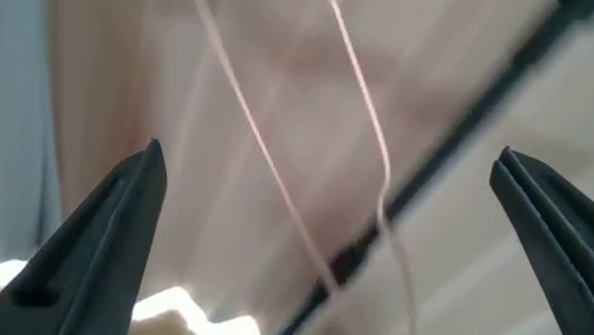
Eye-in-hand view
The spot at [177, 244]: how much farther than the spot at [209, 48]? Measure in mm.

377 millimeters

In this picture, how far from the camera is the spot at [144, 42]? Measure in mm.

607 millimeters

Could you estimate how far the spot at [374, 118] is from the camera? Measure in mm.

687 millimeters

Estimate depth: the spot at [171, 56]. Measure in mm.

626 millimeters

Checking: how far is the spot at [262, 72] from my camera right now? Measure in mm.

640 millimeters

